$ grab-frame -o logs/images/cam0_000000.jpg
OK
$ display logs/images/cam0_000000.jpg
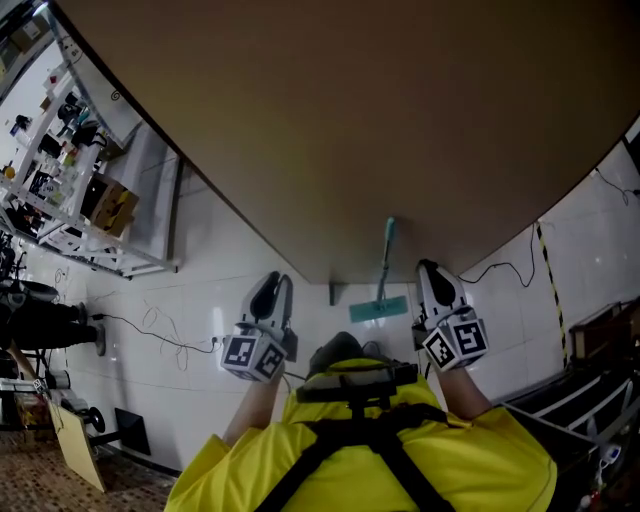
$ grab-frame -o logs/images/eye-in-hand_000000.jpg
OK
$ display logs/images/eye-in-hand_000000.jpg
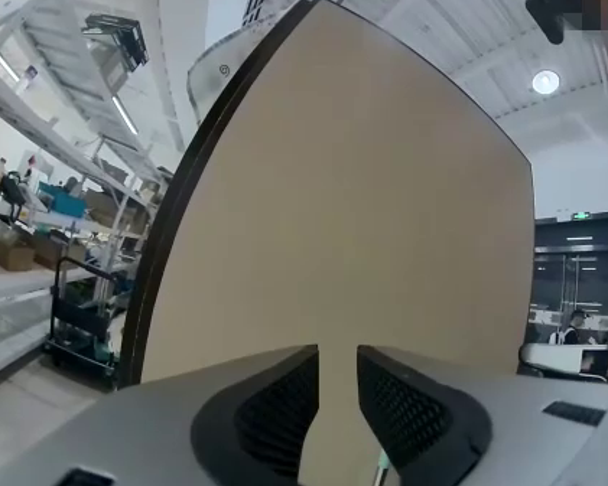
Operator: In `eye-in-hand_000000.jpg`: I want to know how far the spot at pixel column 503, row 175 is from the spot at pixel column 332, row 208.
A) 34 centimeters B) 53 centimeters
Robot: B
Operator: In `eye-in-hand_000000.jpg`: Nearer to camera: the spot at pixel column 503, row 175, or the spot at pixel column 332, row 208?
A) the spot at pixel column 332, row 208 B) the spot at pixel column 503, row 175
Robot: A
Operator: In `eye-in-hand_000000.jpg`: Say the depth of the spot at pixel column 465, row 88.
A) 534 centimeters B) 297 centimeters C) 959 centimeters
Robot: B
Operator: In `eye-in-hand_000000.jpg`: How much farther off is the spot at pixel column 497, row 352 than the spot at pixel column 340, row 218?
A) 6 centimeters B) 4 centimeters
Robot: A
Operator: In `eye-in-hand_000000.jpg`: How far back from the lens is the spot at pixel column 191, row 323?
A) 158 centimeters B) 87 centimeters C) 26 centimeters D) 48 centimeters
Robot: C
